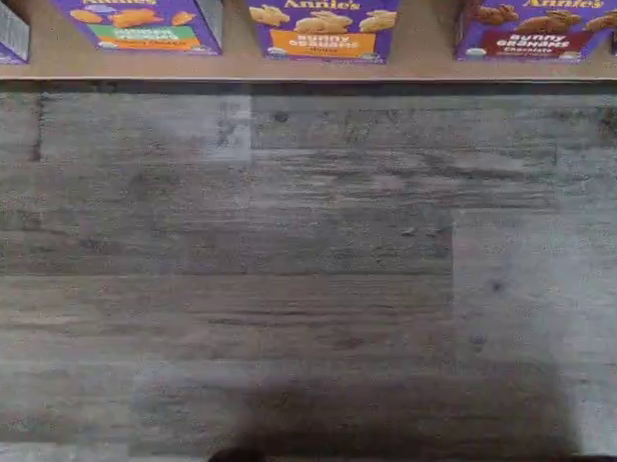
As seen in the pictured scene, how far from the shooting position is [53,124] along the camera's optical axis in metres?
0.766

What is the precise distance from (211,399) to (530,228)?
43.3 cm

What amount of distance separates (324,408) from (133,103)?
443 mm

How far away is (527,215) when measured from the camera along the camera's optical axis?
72.6cm

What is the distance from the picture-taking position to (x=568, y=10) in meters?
0.545

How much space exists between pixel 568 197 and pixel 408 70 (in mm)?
248

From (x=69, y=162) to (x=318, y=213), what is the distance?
0.315 m

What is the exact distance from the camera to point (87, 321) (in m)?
0.738

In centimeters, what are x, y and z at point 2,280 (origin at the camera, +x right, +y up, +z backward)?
(-37.4, -6.1, -74.8)

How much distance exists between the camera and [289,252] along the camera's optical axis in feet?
2.415

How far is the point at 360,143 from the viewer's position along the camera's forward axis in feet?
2.447

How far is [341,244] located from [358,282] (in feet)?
0.166

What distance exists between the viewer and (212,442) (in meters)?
0.717

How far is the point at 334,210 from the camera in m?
0.739

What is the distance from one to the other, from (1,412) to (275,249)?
1.257ft

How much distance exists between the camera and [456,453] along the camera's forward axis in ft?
2.305

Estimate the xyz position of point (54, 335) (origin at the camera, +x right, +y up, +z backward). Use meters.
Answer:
(-0.308, -0.127, -0.738)

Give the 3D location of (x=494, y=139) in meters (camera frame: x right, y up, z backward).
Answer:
(0.227, 0.111, -0.738)
